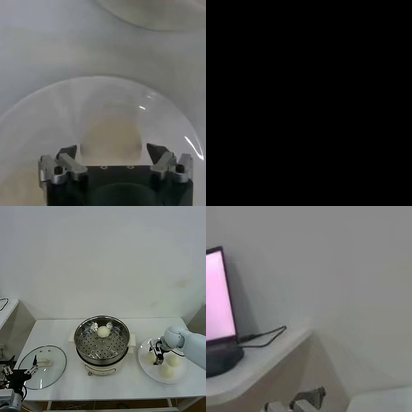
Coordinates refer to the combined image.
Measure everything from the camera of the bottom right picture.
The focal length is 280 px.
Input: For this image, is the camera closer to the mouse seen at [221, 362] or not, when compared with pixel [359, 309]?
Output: Yes
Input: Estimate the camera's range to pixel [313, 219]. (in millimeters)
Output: 697 millimeters
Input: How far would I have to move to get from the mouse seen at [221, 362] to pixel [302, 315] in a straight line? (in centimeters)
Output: 25.8 centimeters
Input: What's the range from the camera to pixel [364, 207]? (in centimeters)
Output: 64.6 centimeters
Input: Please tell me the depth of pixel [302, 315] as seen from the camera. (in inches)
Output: 29.7 inches
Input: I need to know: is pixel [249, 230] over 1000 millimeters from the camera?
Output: No
